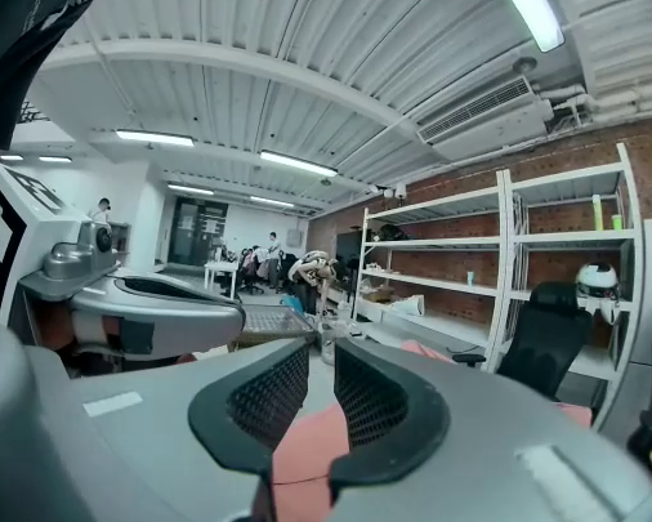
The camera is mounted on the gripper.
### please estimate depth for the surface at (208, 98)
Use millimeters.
Roughly 1679 millimeters from the viewpoint.

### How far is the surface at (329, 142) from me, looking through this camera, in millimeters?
Approximately 2634 millimeters.

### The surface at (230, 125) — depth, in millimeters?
2260 millimeters.

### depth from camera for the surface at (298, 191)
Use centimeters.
Looks like 506 centimeters.

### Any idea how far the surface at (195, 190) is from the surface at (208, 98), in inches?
About 127 inches, straight-line.

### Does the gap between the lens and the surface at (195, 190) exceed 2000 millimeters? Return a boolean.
true

